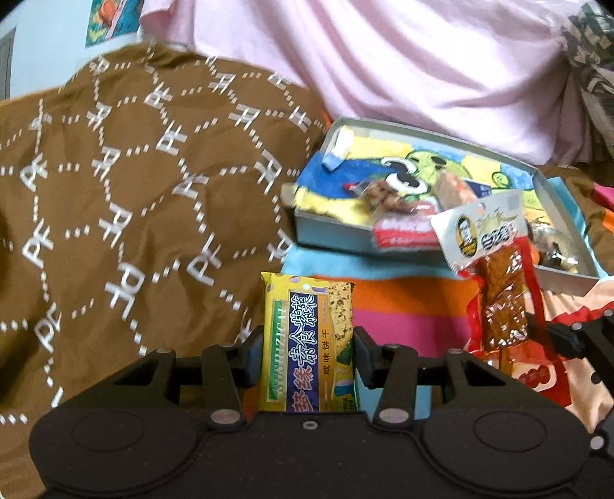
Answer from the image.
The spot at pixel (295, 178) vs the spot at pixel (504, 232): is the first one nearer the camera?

No.

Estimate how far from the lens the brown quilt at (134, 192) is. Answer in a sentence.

In this image, the depth of the brown quilt at (134, 192) is roughly 21.1 cm.

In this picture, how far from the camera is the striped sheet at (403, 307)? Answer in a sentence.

In this image, the depth of the striped sheet at (403, 307) is roughly 22.8 cm.

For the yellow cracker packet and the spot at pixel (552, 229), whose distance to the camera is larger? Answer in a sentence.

When the yellow cracker packet and the spot at pixel (552, 229) are compared by camera distance, the farther is the spot at pixel (552, 229).

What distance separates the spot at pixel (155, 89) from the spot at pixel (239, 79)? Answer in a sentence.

The vector from the spot at pixel (155, 89) to the spot at pixel (239, 79) has a length of 10.0 cm.

